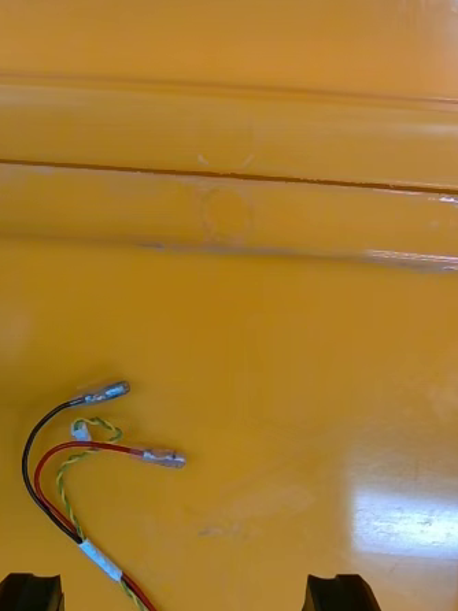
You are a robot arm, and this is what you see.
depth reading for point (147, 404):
20.2cm
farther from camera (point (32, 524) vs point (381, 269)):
point (32, 524)
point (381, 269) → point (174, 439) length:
9.8cm
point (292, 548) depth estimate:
22.5cm
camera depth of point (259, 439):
20.7cm
